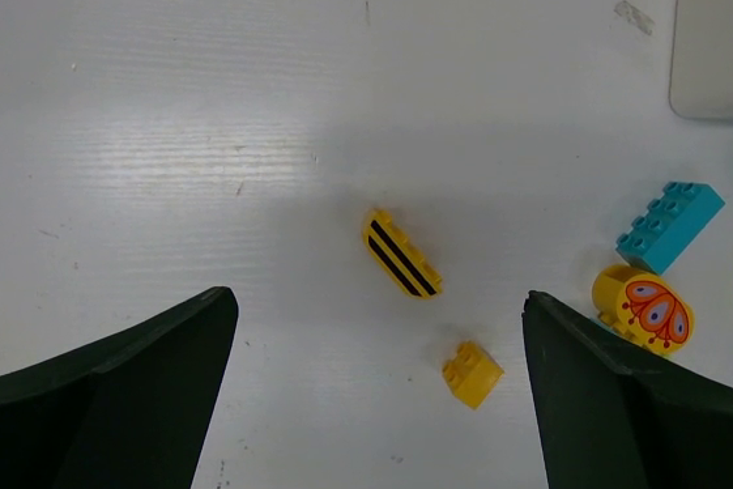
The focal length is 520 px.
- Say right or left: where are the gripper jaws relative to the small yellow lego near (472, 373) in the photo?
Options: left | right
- left
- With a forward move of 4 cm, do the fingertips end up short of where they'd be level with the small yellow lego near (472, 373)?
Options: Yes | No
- Yes
